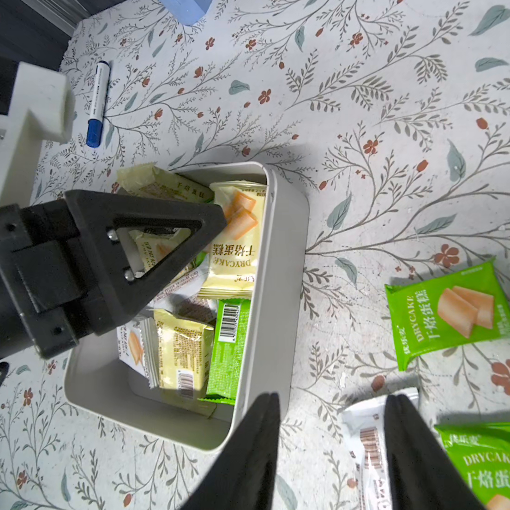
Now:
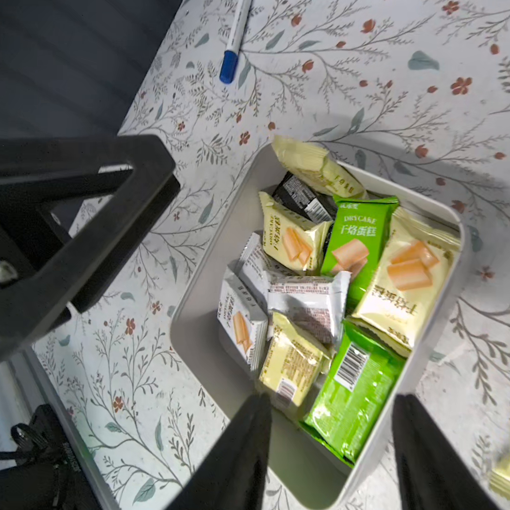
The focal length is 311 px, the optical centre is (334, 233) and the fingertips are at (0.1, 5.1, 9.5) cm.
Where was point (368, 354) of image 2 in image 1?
[239, 305]
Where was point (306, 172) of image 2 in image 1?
[148, 188]
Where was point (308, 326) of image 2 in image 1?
[193, 314]
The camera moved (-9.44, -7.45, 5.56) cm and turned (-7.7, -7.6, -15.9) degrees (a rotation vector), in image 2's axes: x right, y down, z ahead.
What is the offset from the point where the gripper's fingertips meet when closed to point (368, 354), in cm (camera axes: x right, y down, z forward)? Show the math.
In image 1: (239, 305)
Lens distortion: small
With the camera's turn undone = (239, 305) rotated by (7.7, 7.6, 15.9) degrees = (274, 239)
Shift in y = 239 - 354 = -115 px
Pixels from centre = 239 - 233 = 6 px
Depth = (focal length × move down - pixels from centre × move ahead) / shift = (311 × (-7.45) - 6 × 5.56) / (-115) = (-2316.95 - 33.36) / (-115) = -2350.31 / (-115) = 20.4 cm
Right of the camera ≈ 2.2 cm
Down from the camera ≈ 7.5 cm
From the fingertips = (right, down, depth) - fingertips = (2.2, 7.5, 20.4) - (0.1, 5.1, 9.5) = (2.1, 2.4, 10.9) cm
Between the fingers? no
